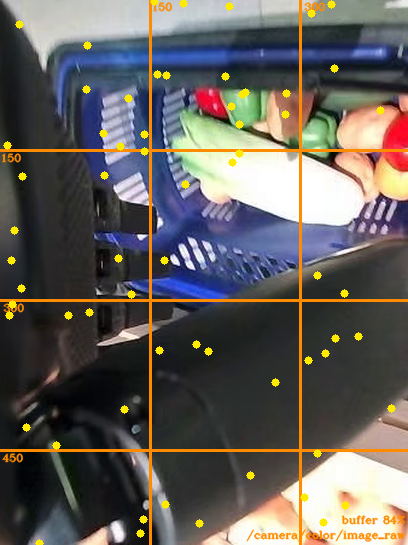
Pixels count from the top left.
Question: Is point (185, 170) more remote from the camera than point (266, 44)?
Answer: Yes

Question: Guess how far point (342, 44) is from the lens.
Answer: 257 mm

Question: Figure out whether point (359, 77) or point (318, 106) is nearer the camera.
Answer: Point (359, 77)

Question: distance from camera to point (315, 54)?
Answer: 268 mm

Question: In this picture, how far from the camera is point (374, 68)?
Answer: 255 mm

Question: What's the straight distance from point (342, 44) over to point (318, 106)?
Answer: 262 mm

